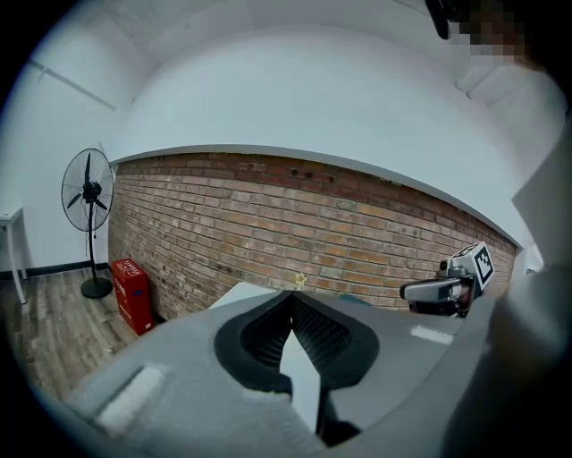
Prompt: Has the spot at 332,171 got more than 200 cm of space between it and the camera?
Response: No

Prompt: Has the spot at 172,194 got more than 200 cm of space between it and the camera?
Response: No

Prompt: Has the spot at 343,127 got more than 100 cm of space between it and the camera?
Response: No

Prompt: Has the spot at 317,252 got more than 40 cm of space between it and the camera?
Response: Yes

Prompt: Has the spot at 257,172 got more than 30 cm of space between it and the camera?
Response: Yes

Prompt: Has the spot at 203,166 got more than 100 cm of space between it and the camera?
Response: No

